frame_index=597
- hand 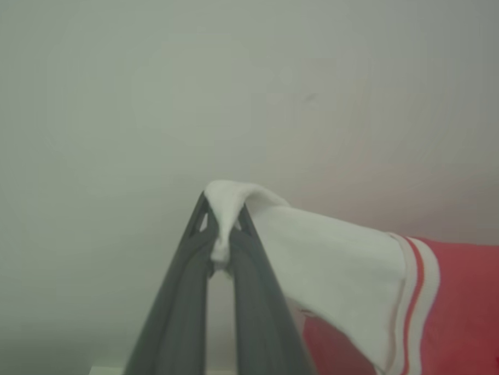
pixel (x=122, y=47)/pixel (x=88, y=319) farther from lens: pixel (x=88, y=319)
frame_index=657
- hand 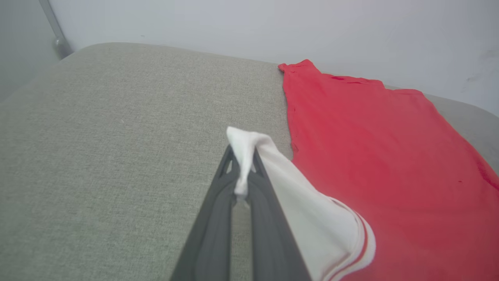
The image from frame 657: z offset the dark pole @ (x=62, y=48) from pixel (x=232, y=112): 32.4 cm
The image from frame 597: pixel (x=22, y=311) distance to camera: 34.2 cm
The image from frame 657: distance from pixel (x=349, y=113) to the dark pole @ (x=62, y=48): 86.5 cm
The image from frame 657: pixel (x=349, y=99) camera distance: 34.6 cm
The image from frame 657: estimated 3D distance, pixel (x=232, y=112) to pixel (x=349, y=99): 22.3 cm
